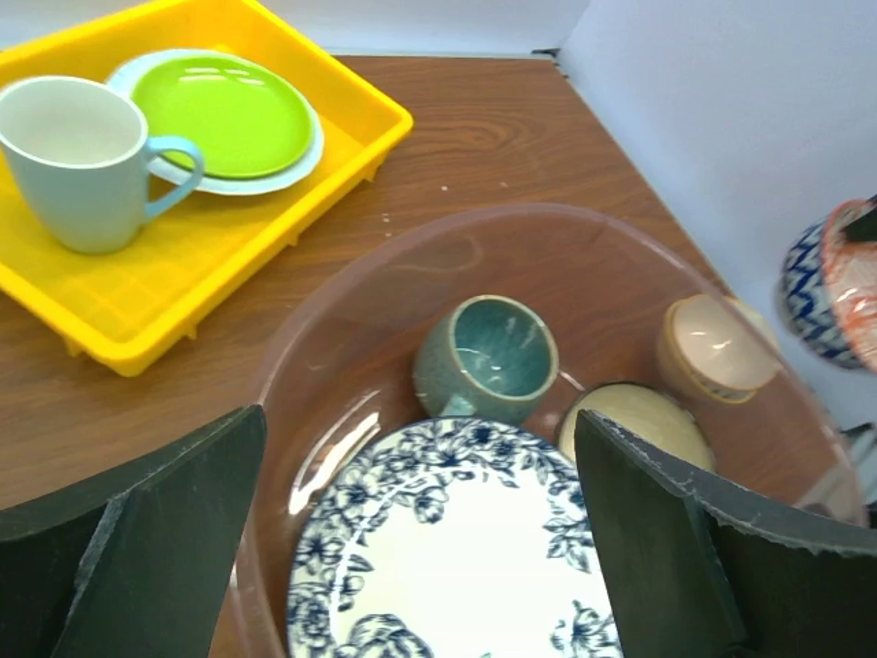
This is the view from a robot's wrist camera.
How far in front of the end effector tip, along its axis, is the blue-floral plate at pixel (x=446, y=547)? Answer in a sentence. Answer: I'd say 0.042 meters.
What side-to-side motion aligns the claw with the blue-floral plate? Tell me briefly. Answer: For the blue-floral plate: 0.008 meters to the right.
